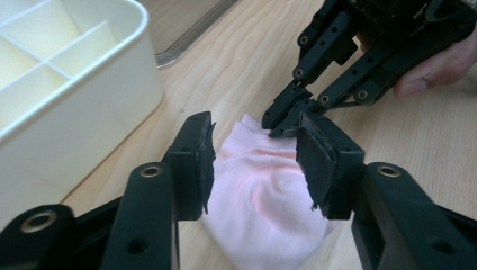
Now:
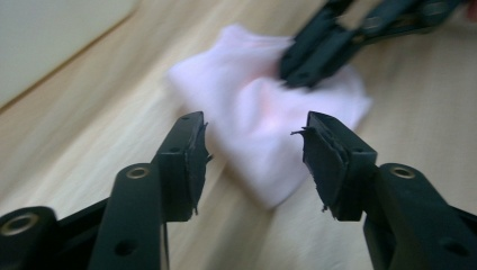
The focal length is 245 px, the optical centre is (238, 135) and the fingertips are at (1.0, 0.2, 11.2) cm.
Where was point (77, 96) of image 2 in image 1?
[120, 181]
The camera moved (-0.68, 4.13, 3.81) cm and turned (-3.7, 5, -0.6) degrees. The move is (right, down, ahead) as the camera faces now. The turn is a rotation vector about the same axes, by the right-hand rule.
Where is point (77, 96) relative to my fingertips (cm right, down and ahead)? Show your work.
Match in image 1: (120, 181)
Lens distortion: small
With the camera's turn undone = (120, 181) rotated by (3.7, -5, 0.6) degrees = (93, 165)
Disparity in y = 165 - 96 = 69 px
Pixels from centre = 165 - 135 = 30 px
Depth = (focal length · move down - pixels from centre · move ahead) / disparity = (245 · 4.13 - 30 · 3.81) / 69 = (1011.85 - 114.3) / 69 = 897.55 / 69 = 13.0 cm
Right of the camera ≈ -8.7 cm
Down from the camera ≈ -2.1 cm
Offset = (right, down, depth) - fingertips = (-8.7, -2.1, 13.0) - (1.0, 0.2, 11.2) = (-9.7, -2.3, 1.8) cm
If I closed now, would that point be between the fingertips? no
